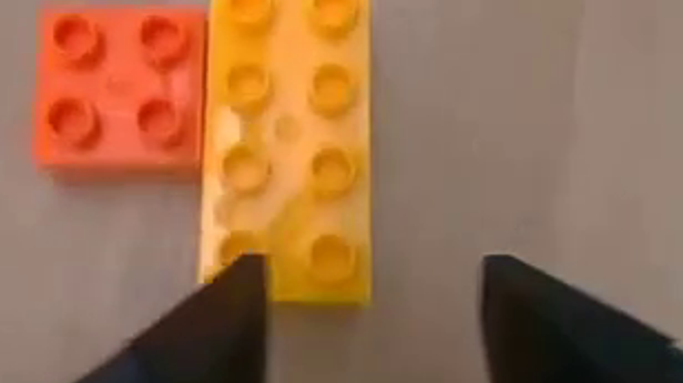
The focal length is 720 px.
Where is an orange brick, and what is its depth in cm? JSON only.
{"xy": [120, 87], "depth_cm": 13.3}
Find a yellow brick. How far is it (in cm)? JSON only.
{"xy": [291, 138], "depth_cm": 13.3}
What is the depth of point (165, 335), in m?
0.08
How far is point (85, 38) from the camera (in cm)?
13.5
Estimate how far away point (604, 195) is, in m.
0.16
